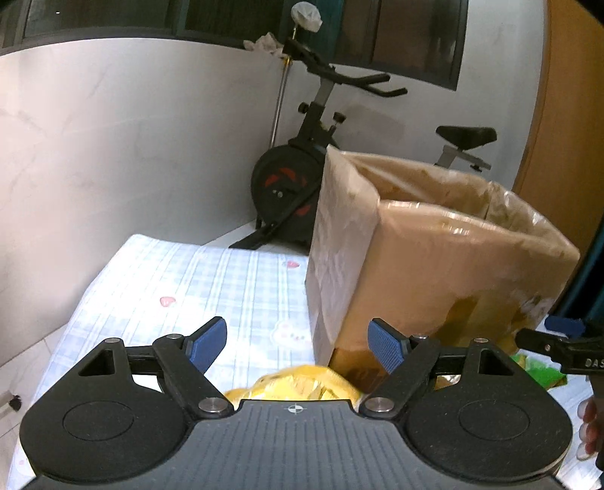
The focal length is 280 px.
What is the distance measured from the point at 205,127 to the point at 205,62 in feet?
0.957

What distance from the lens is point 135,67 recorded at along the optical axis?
2.244ft

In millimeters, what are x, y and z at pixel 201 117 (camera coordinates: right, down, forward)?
(-399, -565, 1026)

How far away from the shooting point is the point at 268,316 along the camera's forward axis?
382mm

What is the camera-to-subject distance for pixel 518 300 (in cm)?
20.8

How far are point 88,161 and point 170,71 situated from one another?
1.451 feet

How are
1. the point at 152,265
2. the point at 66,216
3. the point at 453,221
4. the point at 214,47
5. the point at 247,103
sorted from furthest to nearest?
the point at 247,103 → the point at 214,47 → the point at 66,216 → the point at 152,265 → the point at 453,221

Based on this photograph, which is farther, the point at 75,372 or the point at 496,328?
the point at 496,328

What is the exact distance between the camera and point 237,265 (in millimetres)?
475

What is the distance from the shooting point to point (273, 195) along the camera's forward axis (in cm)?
132.1

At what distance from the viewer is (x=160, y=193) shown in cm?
101.0

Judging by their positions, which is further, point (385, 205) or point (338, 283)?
point (338, 283)

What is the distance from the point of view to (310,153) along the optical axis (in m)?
1.149

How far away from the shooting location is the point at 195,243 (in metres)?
1.285

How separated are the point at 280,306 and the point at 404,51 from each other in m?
1.369

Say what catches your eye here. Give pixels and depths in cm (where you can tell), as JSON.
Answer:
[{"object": "checked cloth", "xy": [211, 279], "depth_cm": 43.0}, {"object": "plastic-lined cardboard box", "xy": [434, 264], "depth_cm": 17.9}, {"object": "yellow snack bag", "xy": [298, 386]}]

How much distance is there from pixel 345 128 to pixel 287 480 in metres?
1.440

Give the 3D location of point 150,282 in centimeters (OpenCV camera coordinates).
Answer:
(-23.1, 4.6, 39.8)
